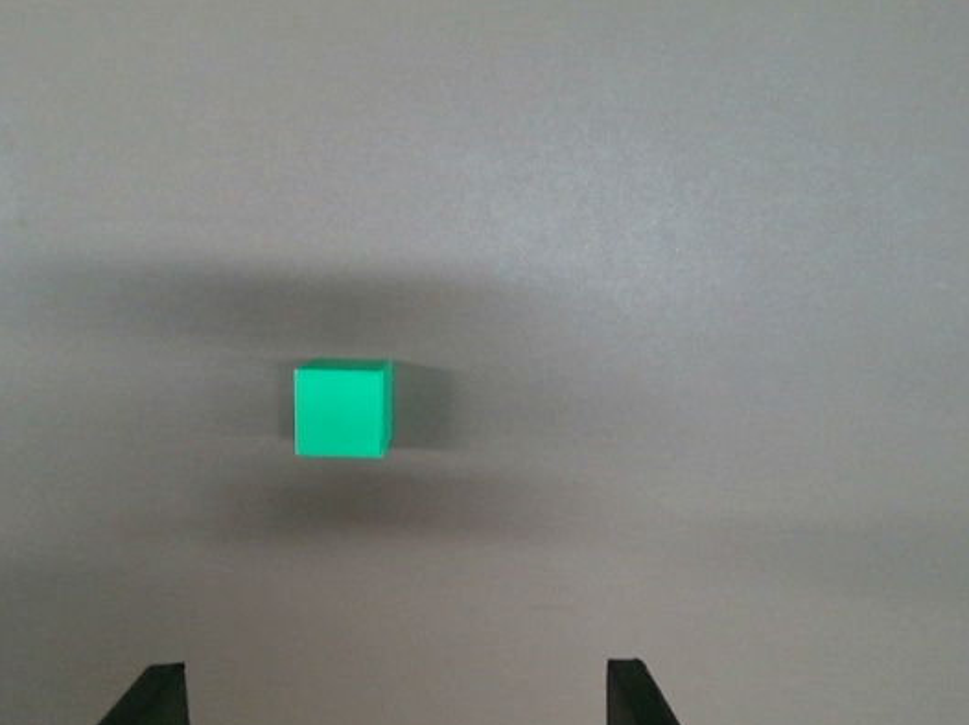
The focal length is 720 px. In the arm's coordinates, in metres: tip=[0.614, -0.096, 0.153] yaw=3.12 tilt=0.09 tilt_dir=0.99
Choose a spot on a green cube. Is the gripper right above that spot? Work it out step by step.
Green cube: at (343, 411)
Spot straight below the gripper: (434, 477)
Gap right in the image: about -0.033 m
Gap up in the image: about 0.037 m
Image right, in the arm's axes = (cos(yaw), sin(yaw)) = (cos(3.12), sin(3.12)) = (-1.000, 0.022)
Image up, in the arm's axes = (-sin(yaw), cos(yaw)) = (-0.022, -1.000)
Move = gap right * image right + gap up * image up = -0.033 * (-1.000, 0.022) + 0.037 * (-0.022, -1.000) = (0.032, -0.038) m
New position = tip + move = (0.614, -0.096) + (0.032, -0.038) = (0.646, -0.134) m
Length of the move = sqrt(0.032^2 + (-0.038)^2) = 0.050 m
Lined up (within 0.02 m)? 0.050 >= 0.02, so no
